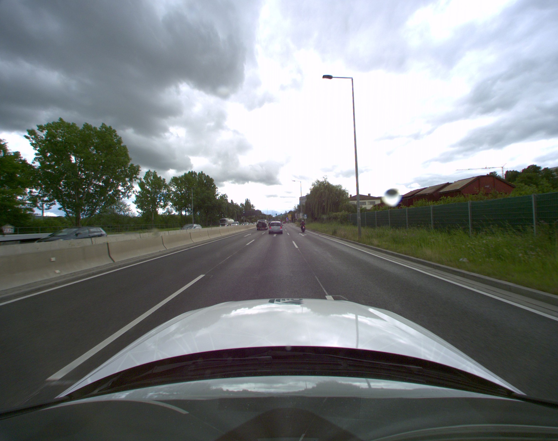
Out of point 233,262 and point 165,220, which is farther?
point 165,220

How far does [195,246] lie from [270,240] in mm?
6248

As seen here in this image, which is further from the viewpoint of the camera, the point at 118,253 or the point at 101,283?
the point at 118,253

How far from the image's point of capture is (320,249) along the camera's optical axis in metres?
11.3

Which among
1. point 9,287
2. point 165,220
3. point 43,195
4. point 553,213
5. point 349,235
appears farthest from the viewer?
point 165,220

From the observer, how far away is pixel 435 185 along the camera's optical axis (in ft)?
57.8

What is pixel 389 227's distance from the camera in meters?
16.1

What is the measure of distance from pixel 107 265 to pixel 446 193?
20330 mm

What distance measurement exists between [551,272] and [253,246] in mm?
11434

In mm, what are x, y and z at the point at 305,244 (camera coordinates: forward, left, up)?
(13766, -1512, -1657)

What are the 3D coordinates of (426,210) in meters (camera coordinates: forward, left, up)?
(12.99, -8.94, 0.57)

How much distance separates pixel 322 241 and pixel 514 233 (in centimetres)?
977

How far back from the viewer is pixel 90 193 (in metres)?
33.2

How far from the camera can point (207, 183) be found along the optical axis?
7158 centimetres

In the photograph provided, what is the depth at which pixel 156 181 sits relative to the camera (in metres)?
52.3

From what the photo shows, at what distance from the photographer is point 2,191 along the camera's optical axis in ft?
70.0

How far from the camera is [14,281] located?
4.80m

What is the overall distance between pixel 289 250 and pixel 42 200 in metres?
36.4

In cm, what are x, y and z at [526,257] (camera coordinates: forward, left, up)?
(541, -631, -98)

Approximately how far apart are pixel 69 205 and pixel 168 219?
105 feet

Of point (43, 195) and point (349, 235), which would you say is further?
point (43, 195)

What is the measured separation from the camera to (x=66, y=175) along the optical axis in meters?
29.8

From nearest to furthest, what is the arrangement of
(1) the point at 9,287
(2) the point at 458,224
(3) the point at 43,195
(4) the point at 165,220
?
(1) the point at 9,287, (2) the point at 458,224, (3) the point at 43,195, (4) the point at 165,220
